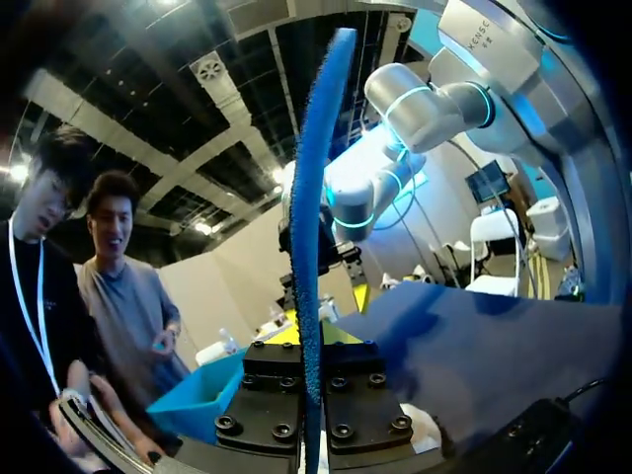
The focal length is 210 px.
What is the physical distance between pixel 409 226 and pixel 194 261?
2627mm

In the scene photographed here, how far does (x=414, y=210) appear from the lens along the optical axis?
79.66 inches

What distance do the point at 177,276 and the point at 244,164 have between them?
12.147 ft

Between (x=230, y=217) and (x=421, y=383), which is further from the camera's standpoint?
(x=230, y=217)

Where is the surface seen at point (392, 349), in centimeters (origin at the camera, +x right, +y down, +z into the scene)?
(20.1, 27.7, 46.2)

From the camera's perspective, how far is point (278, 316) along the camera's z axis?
185.1 centimetres

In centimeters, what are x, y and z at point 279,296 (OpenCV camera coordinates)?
(-41.2, 65.5, 241.6)

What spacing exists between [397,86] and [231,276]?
8.768 feet

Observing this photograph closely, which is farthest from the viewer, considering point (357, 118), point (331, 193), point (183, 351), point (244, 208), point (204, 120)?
point (244, 208)

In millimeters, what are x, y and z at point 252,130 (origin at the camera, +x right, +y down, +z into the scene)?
(-1383, -2472, 4042)

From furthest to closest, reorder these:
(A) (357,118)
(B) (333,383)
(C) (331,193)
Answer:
(A) (357,118) > (C) (331,193) > (B) (333,383)

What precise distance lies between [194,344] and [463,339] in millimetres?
2611

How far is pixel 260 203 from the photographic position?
5938 millimetres

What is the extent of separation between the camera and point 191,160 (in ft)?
12.299

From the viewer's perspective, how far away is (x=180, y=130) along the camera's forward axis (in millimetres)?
3013

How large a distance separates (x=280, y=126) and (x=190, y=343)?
15.636ft

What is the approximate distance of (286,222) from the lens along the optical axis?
0.286m

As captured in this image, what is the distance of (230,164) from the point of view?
4683 mm

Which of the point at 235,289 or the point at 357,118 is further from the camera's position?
the point at 357,118

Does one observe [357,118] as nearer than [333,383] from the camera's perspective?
No

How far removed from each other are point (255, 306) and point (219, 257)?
812mm

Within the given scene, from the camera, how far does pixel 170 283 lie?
2.083 metres

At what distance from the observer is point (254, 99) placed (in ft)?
10.998
